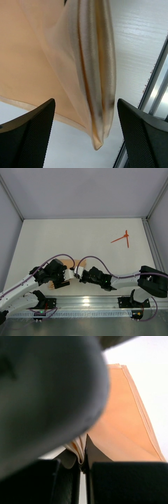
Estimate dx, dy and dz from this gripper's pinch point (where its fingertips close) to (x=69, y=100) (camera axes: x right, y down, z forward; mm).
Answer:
(-26, 9, 84)

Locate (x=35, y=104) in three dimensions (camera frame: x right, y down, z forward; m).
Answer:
(-0.088, 0.038, 0.251)

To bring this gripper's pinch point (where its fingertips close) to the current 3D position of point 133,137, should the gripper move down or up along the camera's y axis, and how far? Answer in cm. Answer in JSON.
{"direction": "down", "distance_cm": 2.2}

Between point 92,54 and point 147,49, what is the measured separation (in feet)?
0.337

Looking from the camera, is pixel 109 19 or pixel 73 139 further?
pixel 73 139

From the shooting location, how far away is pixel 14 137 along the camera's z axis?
70mm

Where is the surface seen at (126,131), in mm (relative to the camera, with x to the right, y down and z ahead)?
(38, 43, 122)

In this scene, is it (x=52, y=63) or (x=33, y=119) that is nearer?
(x=33, y=119)

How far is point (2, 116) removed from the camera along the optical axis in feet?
0.904

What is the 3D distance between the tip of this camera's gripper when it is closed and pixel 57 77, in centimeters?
8.6

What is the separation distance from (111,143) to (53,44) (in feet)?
0.672

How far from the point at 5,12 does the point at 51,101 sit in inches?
6.12

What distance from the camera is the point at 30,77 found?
0.231 metres

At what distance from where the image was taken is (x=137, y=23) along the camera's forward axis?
17.8 cm

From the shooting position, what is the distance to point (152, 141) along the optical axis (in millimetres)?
72

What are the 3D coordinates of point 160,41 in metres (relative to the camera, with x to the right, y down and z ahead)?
(0.103, -0.058, 0.180)

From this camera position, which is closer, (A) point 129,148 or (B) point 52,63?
(A) point 129,148

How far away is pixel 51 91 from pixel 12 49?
0.294 ft

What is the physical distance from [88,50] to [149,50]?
0.108 meters

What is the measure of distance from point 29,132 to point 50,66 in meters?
0.143

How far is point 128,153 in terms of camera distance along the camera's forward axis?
11.5 centimetres

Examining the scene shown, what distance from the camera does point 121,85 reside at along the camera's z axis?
212 millimetres

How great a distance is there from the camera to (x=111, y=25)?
0.588 feet

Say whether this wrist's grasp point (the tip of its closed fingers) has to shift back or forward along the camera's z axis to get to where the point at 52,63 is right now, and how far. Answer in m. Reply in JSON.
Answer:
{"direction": "forward", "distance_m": 0.060}

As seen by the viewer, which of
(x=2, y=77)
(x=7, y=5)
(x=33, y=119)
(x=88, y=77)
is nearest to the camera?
(x=33, y=119)

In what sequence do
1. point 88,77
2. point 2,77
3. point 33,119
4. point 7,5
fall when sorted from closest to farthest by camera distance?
point 33,119
point 88,77
point 7,5
point 2,77

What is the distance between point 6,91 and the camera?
0.824 feet
